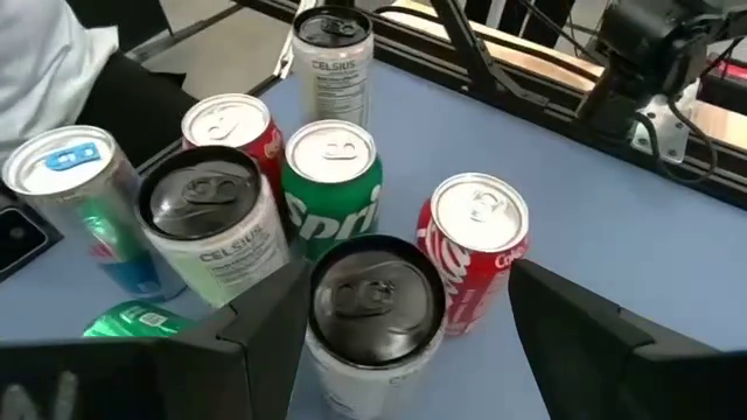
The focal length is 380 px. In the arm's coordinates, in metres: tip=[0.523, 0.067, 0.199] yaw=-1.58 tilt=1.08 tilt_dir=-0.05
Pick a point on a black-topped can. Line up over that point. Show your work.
Black-topped can: pixel (208, 217)
Spot straight below the gripper: (402, 315)
Error right in the image: about -0.079 m
Error up in the image: about 0.046 m
Image right, in the arm's axes = (cos(yaw), sin(yaw)) = (cos(-1.58), sin(-1.58)) = (-0.009, -1.000)
Image up, in the arm's axes = (-sin(yaw), cos(yaw)) = (1.000, -0.009)
Move = error right * image right + error up * image up = -0.079 * (-0.009, -1.000) + 0.046 * (1.000, -0.009) = (0.047, 0.079) m
New position = tip + move = (0.523, 0.067) + (0.047, 0.079) = (0.570, 0.146) m
Distance to move = sqrt(0.047^2 + 0.079^2) = 0.092 m
Lined up before moving (within 0.02 m)? 0.092 >= 0.02, so no
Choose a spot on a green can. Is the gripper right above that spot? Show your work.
Green can: pixel (333, 170)
Spot straight below the gripper: (402, 315)
Error right in the image: about -0.032 m
Error up in the image: about 0.107 m
Image right, in the arm's axes = (cos(yaw), sin(yaw)) = (cos(-1.58), sin(-1.58)) = (-0.009, -1.000)
Image up, in the arm's axes = (-sin(yaw), cos(yaw)) = (1.000, -0.009)
Move = error right * image right + error up * image up = -0.032 * (-0.009, -1.000) + 0.107 * (1.000, -0.009) = (0.107, 0.031) m
New position = tip + move = (0.523, 0.067) + (0.107, 0.031) = (0.630, 0.098) m
Distance to move = sqrt(0.107^2 + 0.031^2) = 0.111 m
Lined up (within 0.02 m)? 0.111 >= 0.02, so no
